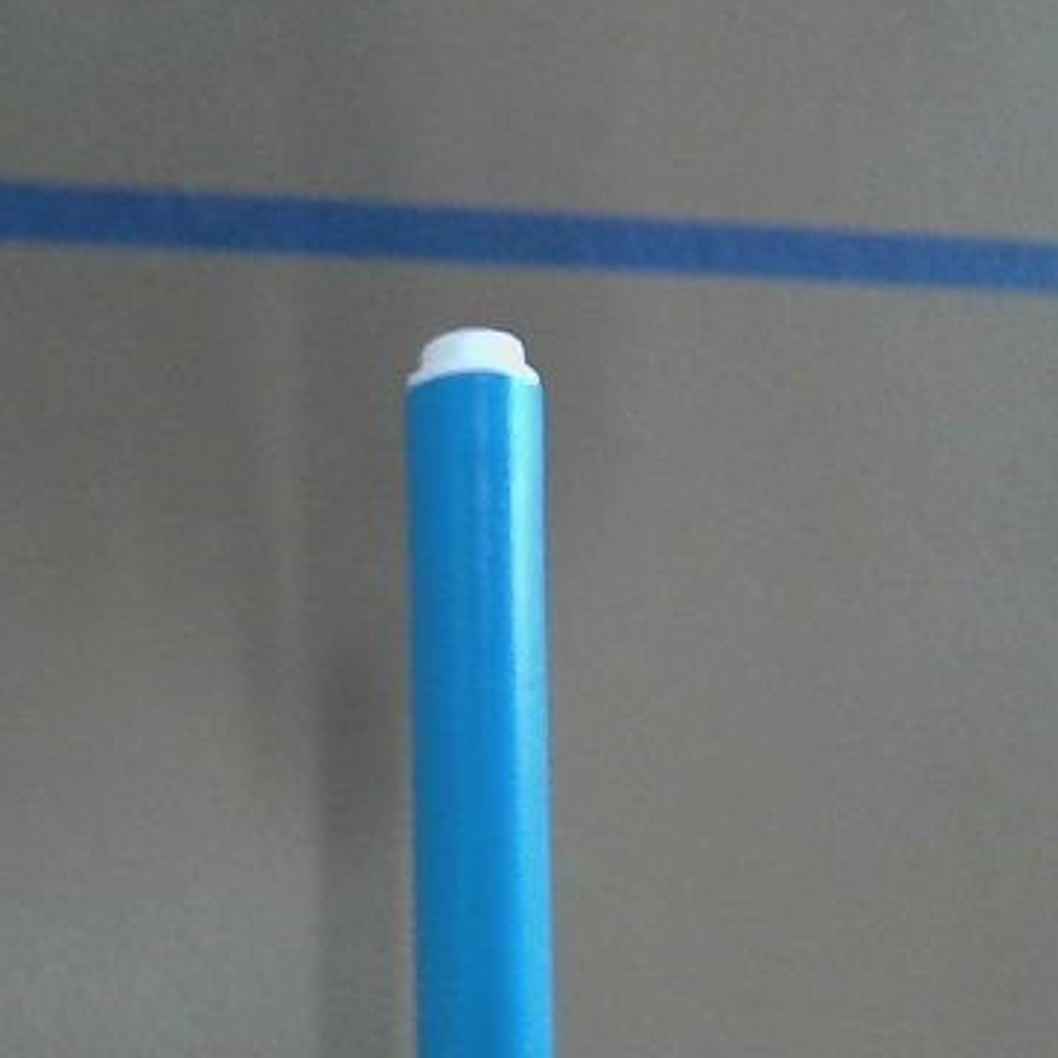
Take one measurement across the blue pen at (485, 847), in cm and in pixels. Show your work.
Physical size ~ 1.4 cm
Edge pixels: (414, 849), (545, 847)
Size in the image = sqrt((545 - 414)**2 + (849 - 847)**2) = 131 px
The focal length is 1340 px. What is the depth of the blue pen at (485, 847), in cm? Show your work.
Distance from the camera = focal length * physical size / size in the image = 1340 * 1.4 / 131 = 14.3 cm
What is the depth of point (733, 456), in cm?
25.6
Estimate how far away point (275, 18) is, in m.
0.226
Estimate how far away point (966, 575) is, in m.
0.271
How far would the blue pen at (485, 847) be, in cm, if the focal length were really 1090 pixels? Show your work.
Distance from the camera = focal length * physical size / size in the image = 1090 * 1.4 / 131 = 11.6 cm
